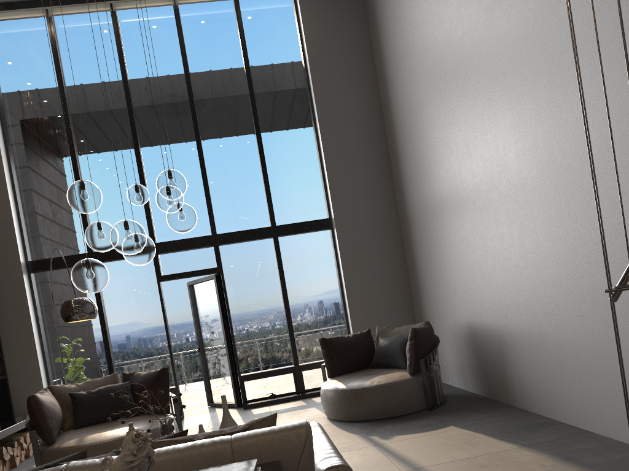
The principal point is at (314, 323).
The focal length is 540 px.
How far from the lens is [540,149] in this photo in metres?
4.12

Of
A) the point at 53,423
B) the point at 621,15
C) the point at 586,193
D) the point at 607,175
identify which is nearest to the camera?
the point at 621,15

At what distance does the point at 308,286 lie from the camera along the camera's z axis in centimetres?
792

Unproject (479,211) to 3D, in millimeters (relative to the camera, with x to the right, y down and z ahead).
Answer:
(1623, -1100, 5289)

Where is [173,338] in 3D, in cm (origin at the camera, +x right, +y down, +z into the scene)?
(-652, 71, 2485)

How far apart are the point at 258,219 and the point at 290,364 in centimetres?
218

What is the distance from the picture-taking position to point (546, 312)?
14.4 ft

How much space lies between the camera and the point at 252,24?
7.79 m

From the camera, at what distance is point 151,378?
5.84 metres

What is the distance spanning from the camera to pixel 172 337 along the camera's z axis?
81.5 feet

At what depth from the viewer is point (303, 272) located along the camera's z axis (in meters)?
7.91

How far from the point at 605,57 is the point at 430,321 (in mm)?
4255

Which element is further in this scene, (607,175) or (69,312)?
(69,312)

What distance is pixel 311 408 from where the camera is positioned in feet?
22.5

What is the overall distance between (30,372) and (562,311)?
6.52 m

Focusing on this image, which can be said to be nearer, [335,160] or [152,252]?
[152,252]

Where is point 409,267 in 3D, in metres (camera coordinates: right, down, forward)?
(1.37, -0.80, 7.75)

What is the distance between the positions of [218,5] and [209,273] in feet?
12.7

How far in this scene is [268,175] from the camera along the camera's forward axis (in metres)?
7.83

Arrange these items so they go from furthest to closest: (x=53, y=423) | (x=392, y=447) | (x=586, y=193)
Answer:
(x=53, y=423) > (x=392, y=447) > (x=586, y=193)

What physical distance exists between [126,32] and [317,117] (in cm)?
292

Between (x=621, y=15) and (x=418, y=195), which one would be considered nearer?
(x=621, y=15)

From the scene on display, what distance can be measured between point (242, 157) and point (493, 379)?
4.71 m
